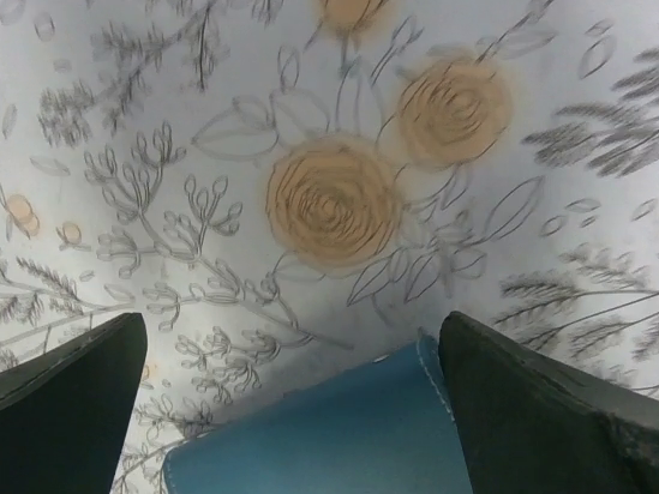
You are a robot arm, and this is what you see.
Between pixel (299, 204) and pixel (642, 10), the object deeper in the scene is pixel (299, 204).
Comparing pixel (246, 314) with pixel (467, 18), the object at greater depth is pixel (246, 314).
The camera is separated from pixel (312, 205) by 15 centimeters.
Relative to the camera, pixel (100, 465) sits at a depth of 11 centimeters.
